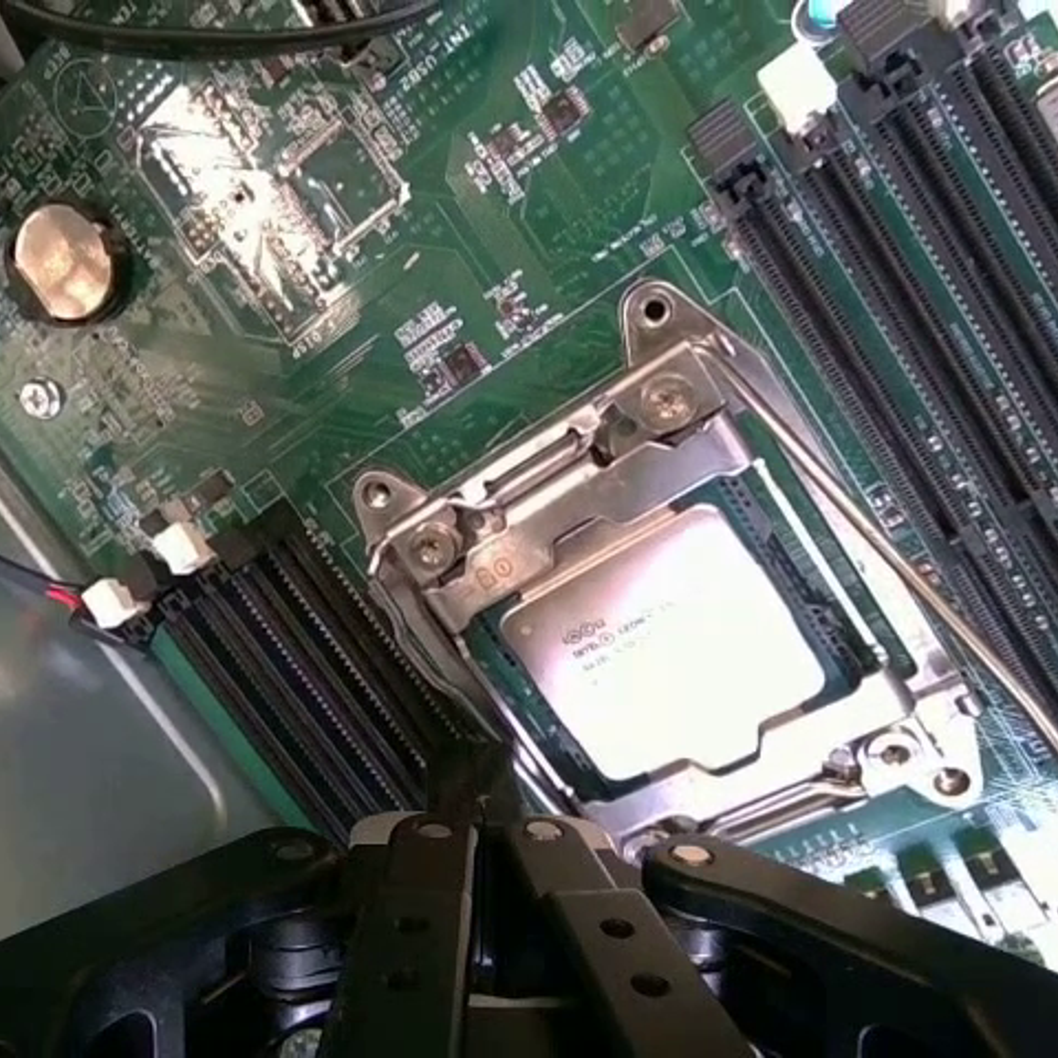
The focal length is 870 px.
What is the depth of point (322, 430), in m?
0.157
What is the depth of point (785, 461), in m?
0.135
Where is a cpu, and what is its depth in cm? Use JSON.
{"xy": [668, 640], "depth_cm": 14.4}
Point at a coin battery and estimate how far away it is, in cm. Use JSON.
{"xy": [60, 261], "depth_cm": 15.4}
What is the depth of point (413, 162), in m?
0.139
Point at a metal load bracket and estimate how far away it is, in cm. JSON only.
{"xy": [439, 552], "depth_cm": 15.3}
